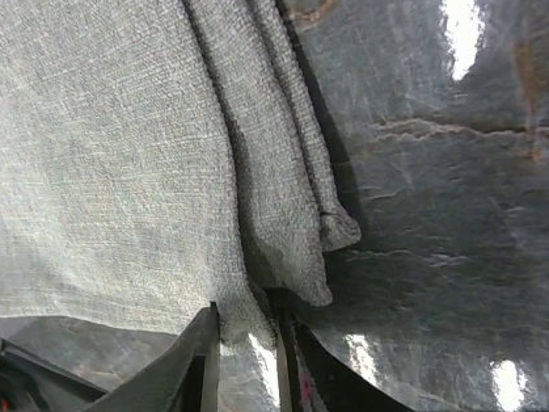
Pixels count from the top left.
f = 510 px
Q1. Quick one: the spot at pixel (13,382) or the spot at pixel (533,247), which is farther out from the camera? Reply in plain English.
A1. Of the pair the spot at pixel (533,247) and the spot at pixel (13,382), the one farther out is the spot at pixel (13,382).

Q2. What's the range from the camera to the spot at pixel (329,122)? Reply in plain English.
A2. The camera sees the spot at pixel (329,122) at a depth of 110mm.

Q3. What's the depth to the spot at pixel (160,126)? Reply in plain English.
A3. The spot at pixel (160,126) is at a depth of 136mm.

Q4. Let me know the depth of the spot at pixel (197,377). Reply in plain English.
A4. The distance from the camera to the spot at pixel (197,377) is 93mm.

Q5. Compute the depth of the spot at pixel (206,105) in camera coordinates. Reply in plain English.
A5. The camera depth at the spot at pixel (206,105) is 121mm.

Q6. distance camera the spot at pixel (4,210)
Reply in plain English.
A6. Relative to the camera, the spot at pixel (4,210) sits at a depth of 230mm.

